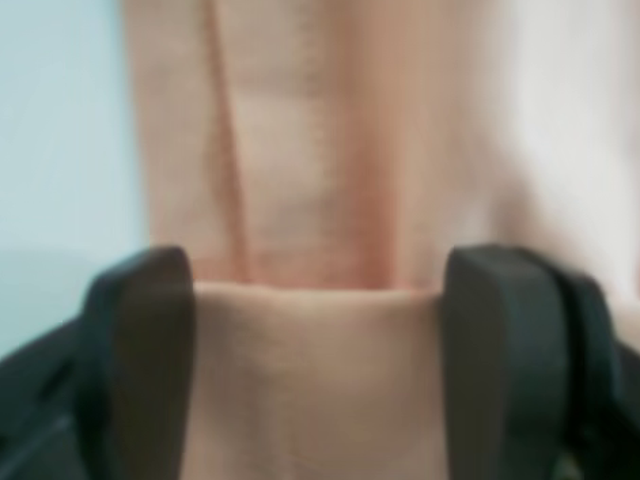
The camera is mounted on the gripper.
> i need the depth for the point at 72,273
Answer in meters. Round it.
About 0.13 meters.
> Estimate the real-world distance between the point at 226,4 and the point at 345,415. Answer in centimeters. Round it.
About 7 centimeters.
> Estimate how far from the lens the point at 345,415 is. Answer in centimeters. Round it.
About 12 centimeters.
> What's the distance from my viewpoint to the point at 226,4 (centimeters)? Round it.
About 12 centimeters.
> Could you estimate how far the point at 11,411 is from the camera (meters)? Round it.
About 0.08 meters.
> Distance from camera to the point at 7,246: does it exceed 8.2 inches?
No.
